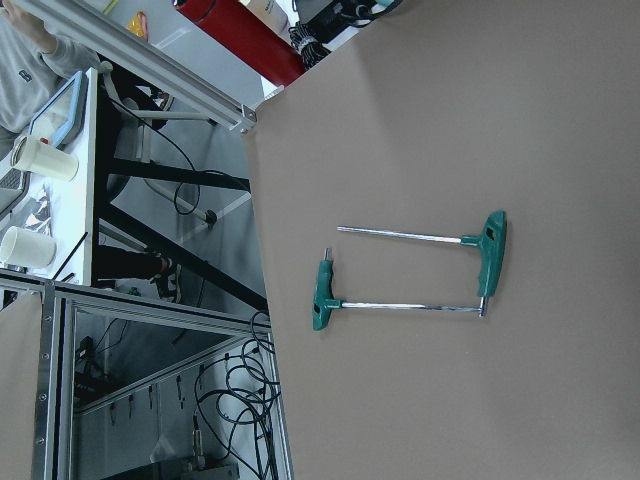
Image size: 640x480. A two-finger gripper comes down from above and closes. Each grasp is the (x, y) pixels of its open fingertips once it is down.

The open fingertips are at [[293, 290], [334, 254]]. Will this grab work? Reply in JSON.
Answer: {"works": false, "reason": "slips"}

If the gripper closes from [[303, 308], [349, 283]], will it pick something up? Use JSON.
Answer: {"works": true}

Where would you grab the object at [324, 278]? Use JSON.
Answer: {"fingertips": [[302, 315], [352, 285]]}

